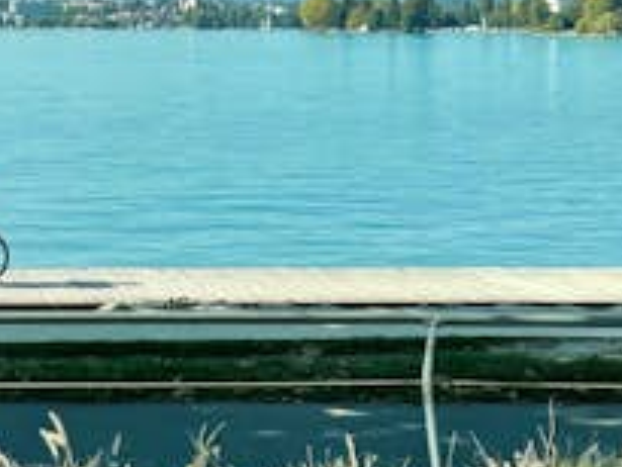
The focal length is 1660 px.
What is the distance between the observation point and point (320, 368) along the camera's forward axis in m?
12.9

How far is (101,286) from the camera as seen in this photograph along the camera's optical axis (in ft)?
65.2

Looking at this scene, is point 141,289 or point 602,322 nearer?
point 602,322

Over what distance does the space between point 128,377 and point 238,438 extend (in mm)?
1980

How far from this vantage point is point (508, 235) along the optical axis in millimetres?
56318

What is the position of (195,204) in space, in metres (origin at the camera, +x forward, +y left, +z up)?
(59.99, 4.15, 1.03)

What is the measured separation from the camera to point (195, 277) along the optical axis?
790 inches

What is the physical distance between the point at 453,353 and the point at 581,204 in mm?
51590

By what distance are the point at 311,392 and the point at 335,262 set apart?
36.8 m

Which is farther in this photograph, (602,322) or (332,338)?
(332,338)

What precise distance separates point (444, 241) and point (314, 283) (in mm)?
35314

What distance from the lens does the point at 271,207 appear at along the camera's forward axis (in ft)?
198

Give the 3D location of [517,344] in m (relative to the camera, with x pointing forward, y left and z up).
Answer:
(15.46, -1.84, -0.99)

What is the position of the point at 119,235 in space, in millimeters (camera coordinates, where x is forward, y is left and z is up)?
(51774, 5960, -63)

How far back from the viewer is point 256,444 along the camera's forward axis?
1030cm

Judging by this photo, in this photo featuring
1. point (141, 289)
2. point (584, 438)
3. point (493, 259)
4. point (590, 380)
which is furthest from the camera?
point (493, 259)

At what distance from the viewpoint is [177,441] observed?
1034 cm

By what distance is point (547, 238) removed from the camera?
55.0 meters

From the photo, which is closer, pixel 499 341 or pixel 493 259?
pixel 499 341

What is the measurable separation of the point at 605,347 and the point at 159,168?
59172 millimetres

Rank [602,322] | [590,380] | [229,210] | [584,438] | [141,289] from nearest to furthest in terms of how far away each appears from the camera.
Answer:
[602,322] < [584,438] < [590,380] < [141,289] < [229,210]

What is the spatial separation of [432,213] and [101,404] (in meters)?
50.5

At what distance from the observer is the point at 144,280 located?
66.7 ft
